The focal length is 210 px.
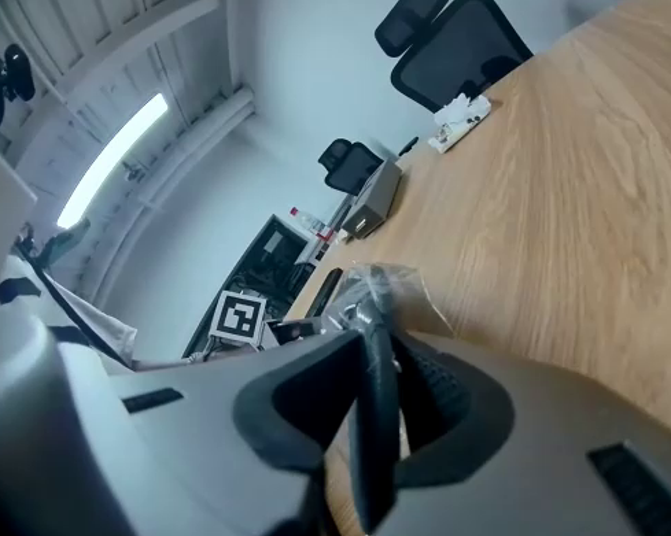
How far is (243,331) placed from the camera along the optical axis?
275mm

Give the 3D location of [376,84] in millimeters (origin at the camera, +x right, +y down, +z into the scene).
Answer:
(246, -1315, 1123)

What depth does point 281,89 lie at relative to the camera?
5.426 ft

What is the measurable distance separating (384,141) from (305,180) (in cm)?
147.2

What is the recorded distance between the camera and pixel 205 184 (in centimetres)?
256.1

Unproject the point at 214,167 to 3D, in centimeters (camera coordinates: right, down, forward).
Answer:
(-172.9, -130.8, 255.8)

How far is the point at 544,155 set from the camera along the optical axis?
0.122 meters

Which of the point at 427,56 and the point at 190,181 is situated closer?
the point at 427,56

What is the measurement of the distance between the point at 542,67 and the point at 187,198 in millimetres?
3436

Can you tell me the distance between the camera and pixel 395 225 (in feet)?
1.289

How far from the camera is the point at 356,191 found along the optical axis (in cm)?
158.1

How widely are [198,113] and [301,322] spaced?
3299mm

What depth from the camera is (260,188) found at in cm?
269.8

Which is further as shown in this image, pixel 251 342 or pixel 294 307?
pixel 294 307

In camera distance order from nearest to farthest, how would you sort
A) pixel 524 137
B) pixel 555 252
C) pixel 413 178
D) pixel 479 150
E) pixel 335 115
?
pixel 555 252, pixel 524 137, pixel 479 150, pixel 413 178, pixel 335 115

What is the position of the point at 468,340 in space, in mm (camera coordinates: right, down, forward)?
(96, 58, 134)

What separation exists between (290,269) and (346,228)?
2.590m

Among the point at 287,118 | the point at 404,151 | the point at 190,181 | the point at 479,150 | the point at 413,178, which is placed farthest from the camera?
the point at 190,181

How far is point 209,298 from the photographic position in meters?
2.706

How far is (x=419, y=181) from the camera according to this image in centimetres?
40.5

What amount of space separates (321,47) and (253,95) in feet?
4.352

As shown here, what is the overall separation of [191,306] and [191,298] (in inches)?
4.33

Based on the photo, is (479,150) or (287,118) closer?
(479,150)
